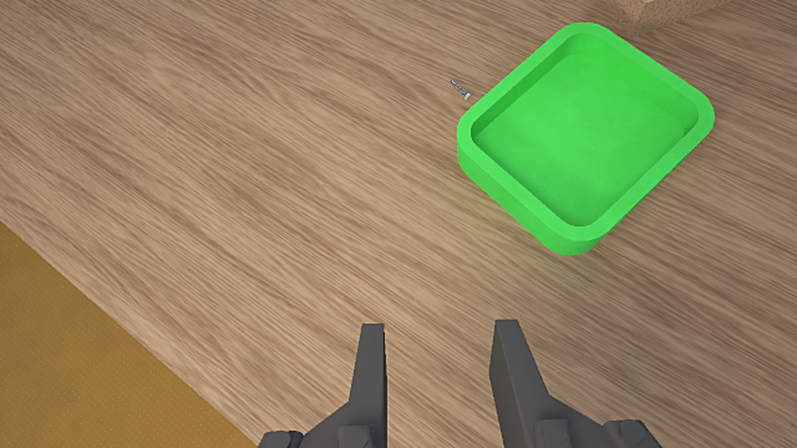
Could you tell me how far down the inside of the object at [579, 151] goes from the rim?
2.1 cm

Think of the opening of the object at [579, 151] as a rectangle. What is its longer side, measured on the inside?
10.7 cm

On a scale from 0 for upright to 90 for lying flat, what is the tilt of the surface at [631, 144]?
90 degrees

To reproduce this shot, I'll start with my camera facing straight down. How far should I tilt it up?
21 degrees

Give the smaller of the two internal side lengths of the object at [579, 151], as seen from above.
9.3 cm

